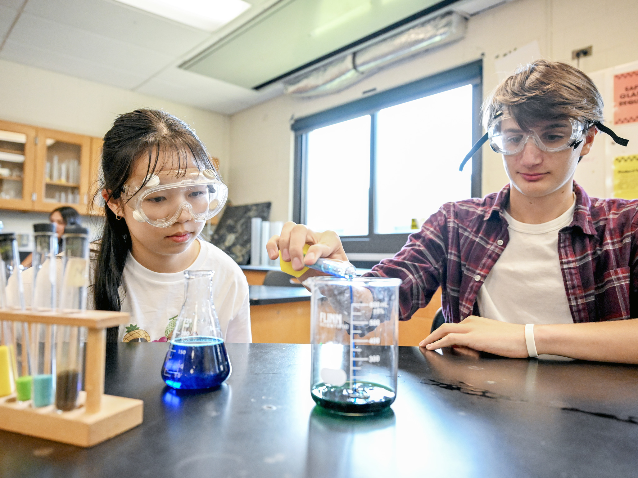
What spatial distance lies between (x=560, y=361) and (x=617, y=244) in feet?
1.57

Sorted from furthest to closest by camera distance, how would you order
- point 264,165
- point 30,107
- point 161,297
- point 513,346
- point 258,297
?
1. point 264,165
2. point 30,107
3. point 258,297
4. point 161,297
5. point 513,346

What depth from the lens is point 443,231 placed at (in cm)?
143

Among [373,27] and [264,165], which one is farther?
[264,165]

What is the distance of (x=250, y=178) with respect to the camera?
5.21 meters

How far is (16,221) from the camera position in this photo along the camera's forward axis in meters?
4.13

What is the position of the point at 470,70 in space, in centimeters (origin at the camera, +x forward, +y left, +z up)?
(308, -106, 118)

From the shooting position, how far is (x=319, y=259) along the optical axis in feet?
2.72

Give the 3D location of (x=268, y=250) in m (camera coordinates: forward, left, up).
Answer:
(0.91, 0.11, -0.02)

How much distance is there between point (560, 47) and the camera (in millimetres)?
2596

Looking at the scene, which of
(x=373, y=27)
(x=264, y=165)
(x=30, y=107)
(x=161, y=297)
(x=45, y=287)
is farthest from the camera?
(x=264, y=165)

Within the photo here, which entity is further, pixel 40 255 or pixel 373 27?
pixel 373 27

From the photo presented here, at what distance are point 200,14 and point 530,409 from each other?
3344 mm

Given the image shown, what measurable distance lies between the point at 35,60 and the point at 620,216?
472cm

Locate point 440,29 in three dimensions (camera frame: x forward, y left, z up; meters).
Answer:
(3.01, -0.83, 1.44)

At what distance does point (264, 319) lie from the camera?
83.6 inches

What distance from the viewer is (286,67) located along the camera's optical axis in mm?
3911

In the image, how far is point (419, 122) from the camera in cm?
356

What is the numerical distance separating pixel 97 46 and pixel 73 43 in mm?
193

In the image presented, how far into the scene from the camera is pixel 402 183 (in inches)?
146

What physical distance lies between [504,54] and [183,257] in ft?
8.42

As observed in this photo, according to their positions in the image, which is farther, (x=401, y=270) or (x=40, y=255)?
(x=401, y=270)

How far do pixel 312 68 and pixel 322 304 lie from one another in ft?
12.3
